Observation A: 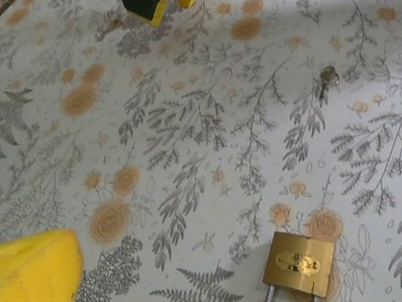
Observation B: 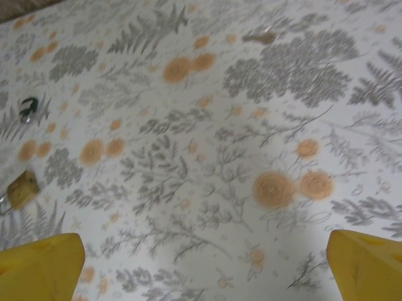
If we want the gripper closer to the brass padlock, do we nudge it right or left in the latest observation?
left
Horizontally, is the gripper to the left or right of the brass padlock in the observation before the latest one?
left
